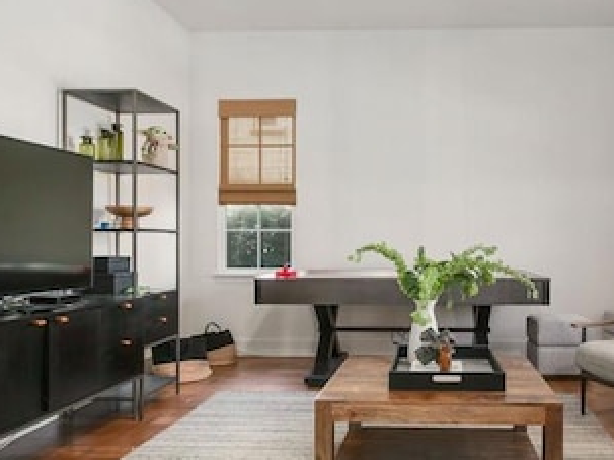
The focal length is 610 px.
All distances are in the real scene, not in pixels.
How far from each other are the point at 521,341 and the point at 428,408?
3541 millimetres

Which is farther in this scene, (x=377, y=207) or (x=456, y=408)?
(x=377, y=207)

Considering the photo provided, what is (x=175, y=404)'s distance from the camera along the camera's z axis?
404cm

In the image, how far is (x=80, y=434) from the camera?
3.49 m

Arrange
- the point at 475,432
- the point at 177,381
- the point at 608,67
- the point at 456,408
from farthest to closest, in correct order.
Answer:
the point at 608,67, the point at 177,381, the point at 475,432, the point at 456,408

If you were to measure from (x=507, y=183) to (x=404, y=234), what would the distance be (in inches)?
40.8

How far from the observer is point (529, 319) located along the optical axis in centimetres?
457

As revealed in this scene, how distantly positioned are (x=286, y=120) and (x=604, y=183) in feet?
9.60

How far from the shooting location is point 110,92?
391 centimetres

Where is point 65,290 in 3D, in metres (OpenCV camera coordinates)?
(-1.29, 0.34, 3.63)

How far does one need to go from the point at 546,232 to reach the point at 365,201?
1650 mm

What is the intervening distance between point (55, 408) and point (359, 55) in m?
3.89

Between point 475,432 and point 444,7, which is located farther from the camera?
point 444,7

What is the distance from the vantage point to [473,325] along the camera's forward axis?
16.3ft

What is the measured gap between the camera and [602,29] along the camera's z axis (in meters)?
5.18

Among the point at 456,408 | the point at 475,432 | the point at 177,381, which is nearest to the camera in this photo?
the point at 456,408

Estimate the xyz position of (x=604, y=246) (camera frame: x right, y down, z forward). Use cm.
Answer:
(267, 14, 514)

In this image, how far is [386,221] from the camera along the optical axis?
18.1 ft

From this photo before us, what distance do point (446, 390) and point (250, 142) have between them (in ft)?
13.0

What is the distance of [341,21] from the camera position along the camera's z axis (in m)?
5.38

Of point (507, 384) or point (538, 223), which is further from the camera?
point (538, 223)

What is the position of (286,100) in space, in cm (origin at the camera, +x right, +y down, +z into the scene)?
(-15, -117, 573)

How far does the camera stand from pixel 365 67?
559 centimetres
